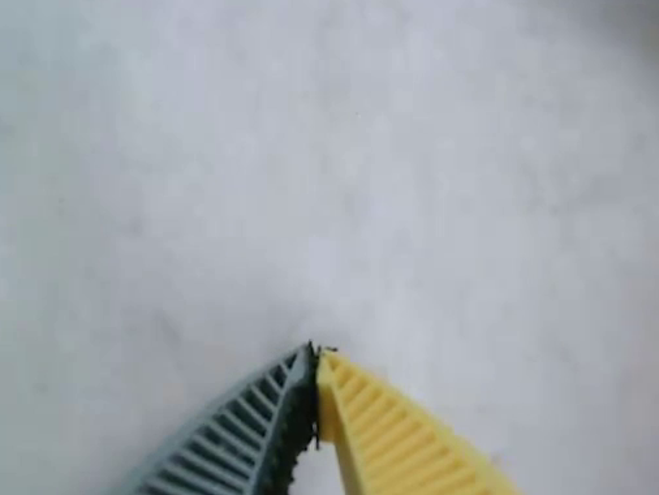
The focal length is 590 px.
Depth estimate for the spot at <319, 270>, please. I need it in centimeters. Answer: It's 14.0 centimeters away.
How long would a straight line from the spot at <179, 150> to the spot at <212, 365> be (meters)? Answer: Looks like 0.053 meters.
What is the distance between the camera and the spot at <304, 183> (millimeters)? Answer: Maybe 144 millimeters.
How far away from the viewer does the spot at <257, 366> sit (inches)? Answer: 5.4 inches from the camera.
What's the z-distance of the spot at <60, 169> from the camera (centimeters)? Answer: 14.8 centimeters.
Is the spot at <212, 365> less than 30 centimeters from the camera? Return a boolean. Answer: true
